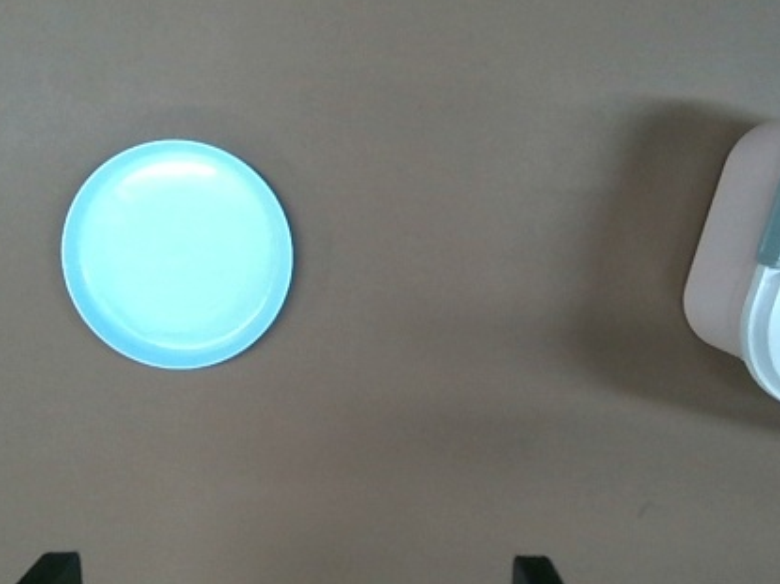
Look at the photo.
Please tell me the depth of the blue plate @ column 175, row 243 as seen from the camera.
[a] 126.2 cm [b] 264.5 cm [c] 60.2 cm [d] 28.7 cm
[c]
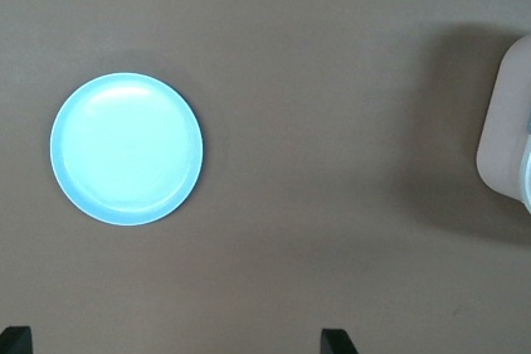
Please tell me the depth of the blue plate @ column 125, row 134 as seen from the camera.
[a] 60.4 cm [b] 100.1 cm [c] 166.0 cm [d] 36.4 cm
[a]
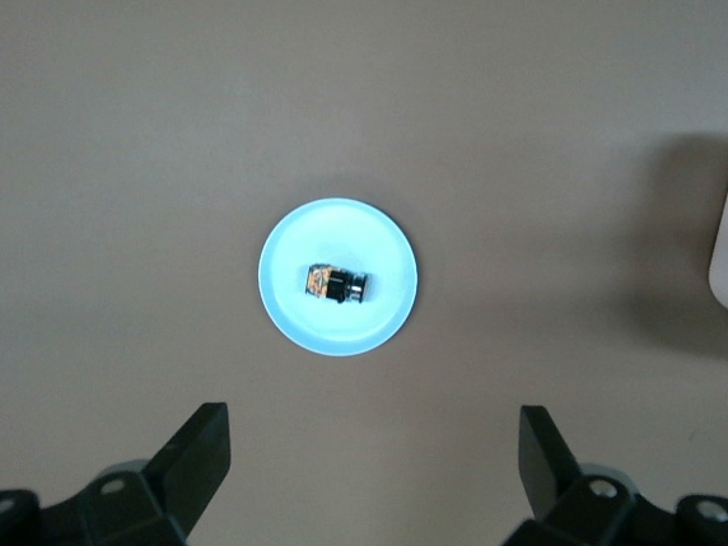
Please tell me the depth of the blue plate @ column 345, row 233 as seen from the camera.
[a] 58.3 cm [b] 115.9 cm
[a]
